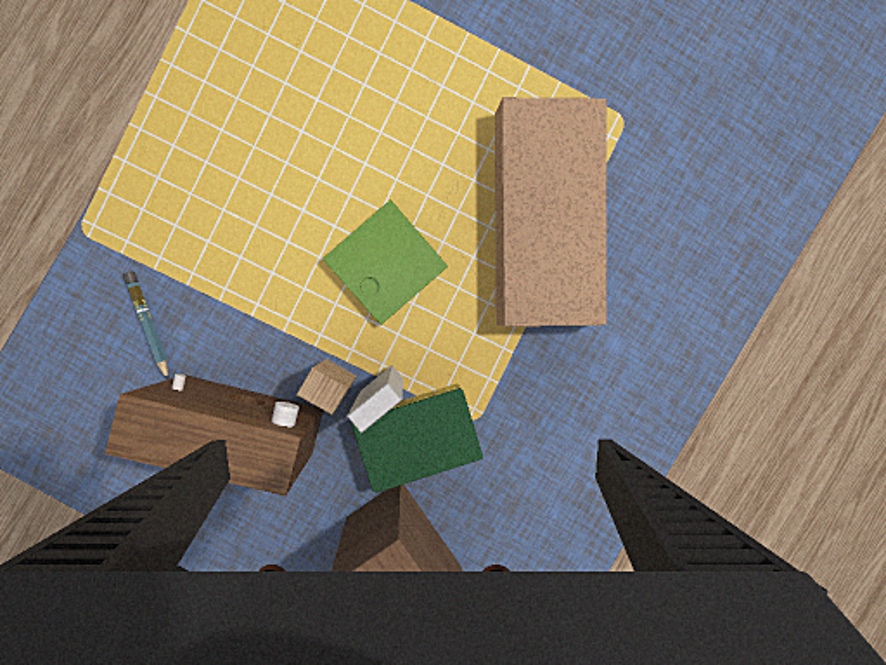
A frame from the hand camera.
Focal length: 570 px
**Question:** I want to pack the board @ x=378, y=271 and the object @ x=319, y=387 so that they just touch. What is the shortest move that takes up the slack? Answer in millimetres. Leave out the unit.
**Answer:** 51

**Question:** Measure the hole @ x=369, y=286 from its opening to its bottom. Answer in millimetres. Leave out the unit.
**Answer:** 5

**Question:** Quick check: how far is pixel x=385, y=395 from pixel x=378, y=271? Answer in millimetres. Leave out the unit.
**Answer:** 141

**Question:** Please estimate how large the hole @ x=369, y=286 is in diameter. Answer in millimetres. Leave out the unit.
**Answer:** 17

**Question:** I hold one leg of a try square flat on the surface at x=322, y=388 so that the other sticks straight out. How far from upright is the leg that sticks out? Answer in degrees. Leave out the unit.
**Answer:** 1

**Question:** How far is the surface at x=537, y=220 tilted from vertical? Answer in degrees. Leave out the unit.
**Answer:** 90

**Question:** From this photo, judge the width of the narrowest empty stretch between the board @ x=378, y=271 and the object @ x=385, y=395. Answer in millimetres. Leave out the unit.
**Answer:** 37

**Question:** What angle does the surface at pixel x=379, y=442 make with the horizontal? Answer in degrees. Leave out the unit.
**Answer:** 0

